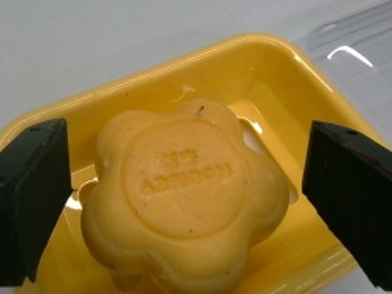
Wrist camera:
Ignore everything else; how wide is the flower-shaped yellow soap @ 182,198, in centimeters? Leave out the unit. 5.6
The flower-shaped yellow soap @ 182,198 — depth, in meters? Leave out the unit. 0.097
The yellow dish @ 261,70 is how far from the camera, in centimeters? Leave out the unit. 14.9
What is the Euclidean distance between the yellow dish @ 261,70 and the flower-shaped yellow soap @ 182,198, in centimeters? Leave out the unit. 7.9
